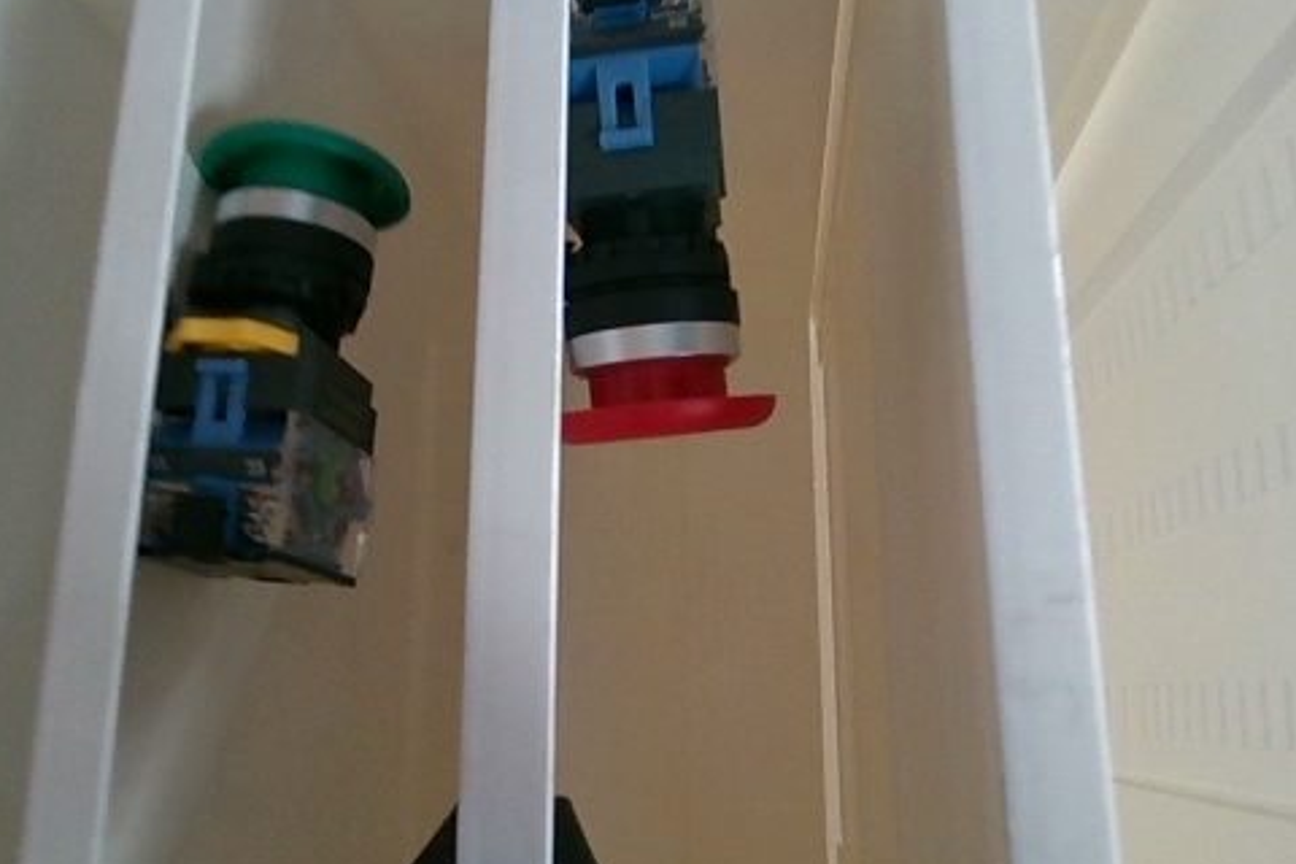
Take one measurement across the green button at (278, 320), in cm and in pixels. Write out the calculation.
Actual size ~ 7.5 cm
Opposite edges: (247, 576), (303, 126)
Size in pixels = sqrt((303 - 247)**2 + (576 - 126)**2) = 453 px
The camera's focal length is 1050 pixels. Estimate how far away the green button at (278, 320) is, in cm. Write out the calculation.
Depth = focal length * actual size / size in pixels = 1050 * 7.5 / 453 = 17.4 cm
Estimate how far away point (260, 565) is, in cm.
16.5
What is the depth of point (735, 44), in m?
0.266
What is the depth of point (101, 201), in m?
0.255
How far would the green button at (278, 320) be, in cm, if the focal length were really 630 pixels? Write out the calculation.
Depth = focal length * actual size / size in pixels = 630 * 7.5 / 453 = 10.4 cm
